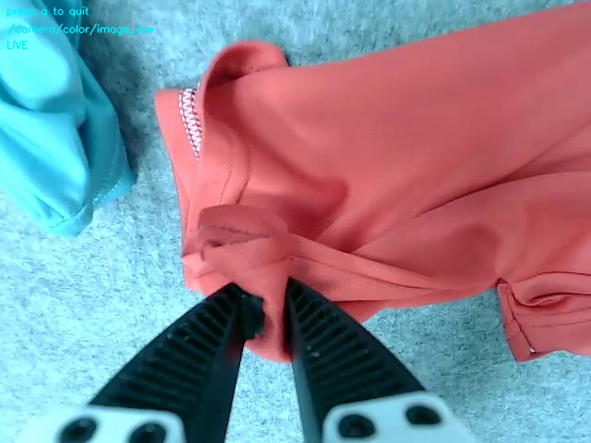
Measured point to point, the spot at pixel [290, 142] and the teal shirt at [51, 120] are 0.079 m apart.
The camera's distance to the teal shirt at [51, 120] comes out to 0.131 m.
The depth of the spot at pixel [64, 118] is 0.133 m.
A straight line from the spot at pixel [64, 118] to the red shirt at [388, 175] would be 0.115 m long.
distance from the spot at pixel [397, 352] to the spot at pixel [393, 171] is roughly 0.118 m
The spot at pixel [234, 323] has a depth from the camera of 0.111 m.
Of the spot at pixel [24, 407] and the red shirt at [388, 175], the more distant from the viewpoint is the spot at pixel [24, 407].
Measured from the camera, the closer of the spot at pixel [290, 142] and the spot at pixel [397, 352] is the spot at pixel [290, 142].
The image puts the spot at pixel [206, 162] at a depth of 0.153 m.
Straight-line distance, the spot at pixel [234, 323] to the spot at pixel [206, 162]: 0.065 m.
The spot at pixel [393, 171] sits 0.163 m from the camera.
